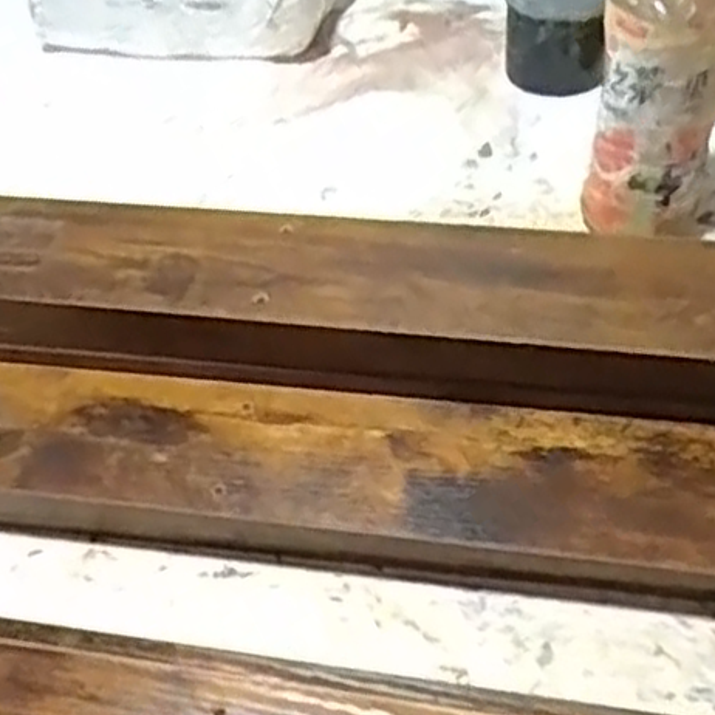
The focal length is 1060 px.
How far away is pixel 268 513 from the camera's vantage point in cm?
50.7

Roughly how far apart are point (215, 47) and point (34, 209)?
31.9cm

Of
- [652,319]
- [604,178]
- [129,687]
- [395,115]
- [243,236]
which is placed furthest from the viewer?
[395,115]

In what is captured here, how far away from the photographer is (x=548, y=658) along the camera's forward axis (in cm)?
48.8

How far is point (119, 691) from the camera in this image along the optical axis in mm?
392

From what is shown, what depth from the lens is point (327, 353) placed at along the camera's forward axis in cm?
54.4

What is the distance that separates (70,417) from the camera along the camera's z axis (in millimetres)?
564

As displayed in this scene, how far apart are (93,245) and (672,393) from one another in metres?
0.317

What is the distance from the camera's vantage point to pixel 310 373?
1.825ft

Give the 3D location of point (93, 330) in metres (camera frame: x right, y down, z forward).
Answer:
(-0.143, -0.015, 0.568)

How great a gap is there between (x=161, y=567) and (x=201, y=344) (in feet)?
0.384

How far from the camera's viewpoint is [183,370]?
1.876 feet

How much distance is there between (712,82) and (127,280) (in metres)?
0.340

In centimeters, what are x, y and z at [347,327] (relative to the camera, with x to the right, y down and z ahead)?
(-0.5, -1.5, 52.9)

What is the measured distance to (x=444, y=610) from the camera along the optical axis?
1.647 feet

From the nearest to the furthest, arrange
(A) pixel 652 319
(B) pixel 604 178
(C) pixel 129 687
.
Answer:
1. (C) pixel 129 687
2. (A) pixel 652 319
3. (B) pixel 604 178

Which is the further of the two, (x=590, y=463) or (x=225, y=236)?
(x=225, y=236)

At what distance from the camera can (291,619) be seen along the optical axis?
51.1 cm

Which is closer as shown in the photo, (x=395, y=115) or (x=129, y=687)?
(x=129, y=687)

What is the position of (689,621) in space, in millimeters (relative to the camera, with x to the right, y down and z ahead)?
(153, 122, 494)

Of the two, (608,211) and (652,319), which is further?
(608,211)

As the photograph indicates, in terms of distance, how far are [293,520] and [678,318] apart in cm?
20.8

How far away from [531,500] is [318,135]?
405 millimetres
